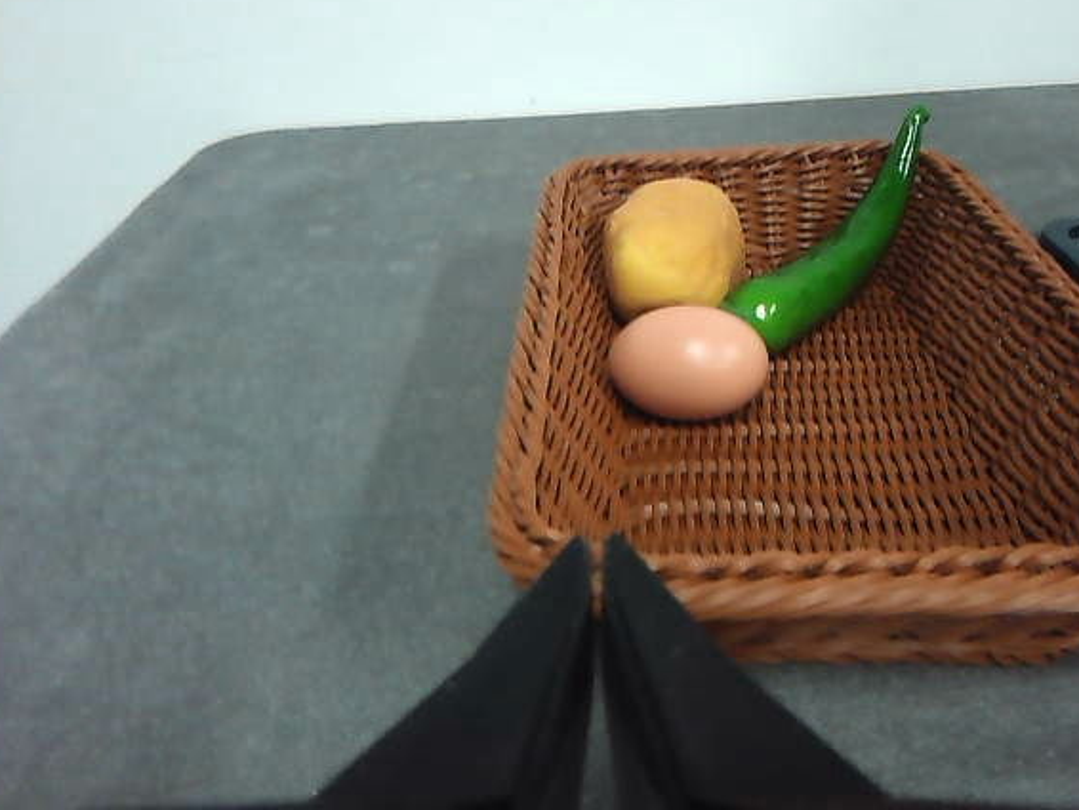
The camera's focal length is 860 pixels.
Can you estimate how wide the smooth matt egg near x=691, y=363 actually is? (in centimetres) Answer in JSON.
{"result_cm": 5.9}
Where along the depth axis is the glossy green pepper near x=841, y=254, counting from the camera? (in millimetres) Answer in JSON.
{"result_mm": 381}
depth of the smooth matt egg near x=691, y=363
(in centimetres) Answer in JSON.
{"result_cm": 30.9}
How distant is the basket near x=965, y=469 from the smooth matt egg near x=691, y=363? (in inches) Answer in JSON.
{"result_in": 4.0}
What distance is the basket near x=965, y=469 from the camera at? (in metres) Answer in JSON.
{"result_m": 0.305}
